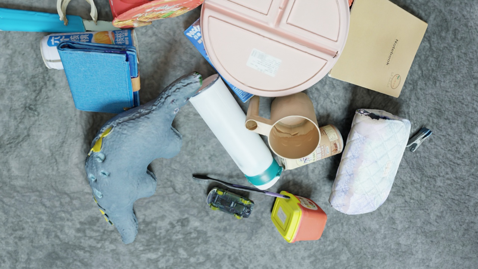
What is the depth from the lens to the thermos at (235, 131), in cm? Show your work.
Edges: (202, 83), (274, 184)
True size parallel to the image plane ≈ 22.0 cm
Size in the image = √((274 − 202)² + (184 − 83)²) = 124 px
Focal length ≈ 340 px
Distance = focal length × true size ÷ size in the image = 340 × 22.0 ÷ 124 = 60.3 cm
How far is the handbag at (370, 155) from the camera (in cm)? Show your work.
Edges: (384, 110), (350, 214)
True size parallel to the image plane ≈ 20.7 cm
Size in the image = √((384 − 350)² + (214 − 110)²) = 109 px
Distance = focal length × true size ÷ size in the image = 340 × 20.7 ÷ 109 = 64.6 cm
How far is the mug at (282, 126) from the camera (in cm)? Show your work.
Edges: (245, 125), (318, 125)
True size parallel to the image plane ≈ 12.5 cm
Size in the image = 318 − 245 = 73 px
Distance = focal length × true size ÷ size in the image = 340 × 12.5 ÷ 73 = 58.2 cm
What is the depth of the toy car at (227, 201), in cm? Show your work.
Edges: (207, 195), (251, 211)
True size parallel to the image plane ≈ 9.0 cm
Size in the image = √((251 − 207)² + (211 − 195)²) = 47 px
Distance = focal length × true size ÷ size in the image = 340 × 9.0 ÷ 47 = 65.1 cm
